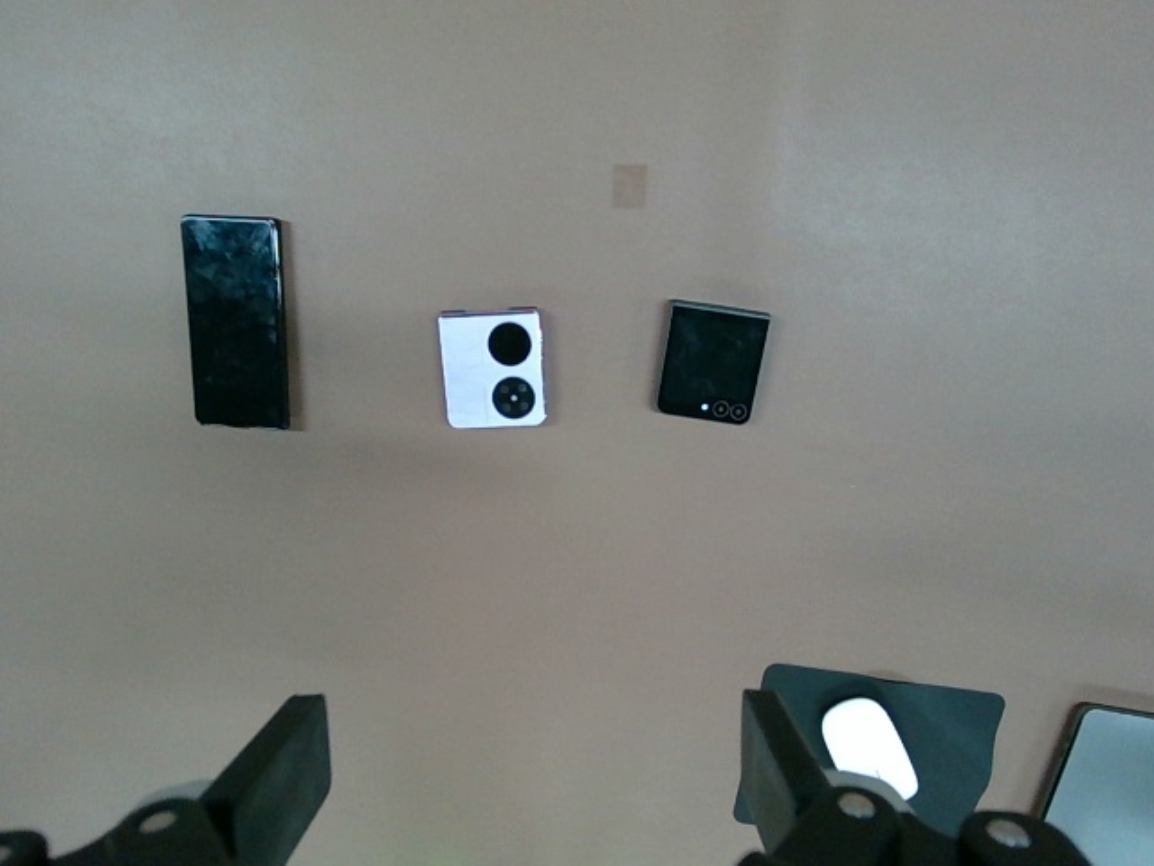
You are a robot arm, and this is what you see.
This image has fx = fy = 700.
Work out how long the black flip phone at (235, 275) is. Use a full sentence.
Measured along its longest side, the black flip phone at (235, 275) is about 15.7 cm.

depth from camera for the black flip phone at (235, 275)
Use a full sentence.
The distance from the camera to the black flip phone at (235, 275) is 51.2 cm.

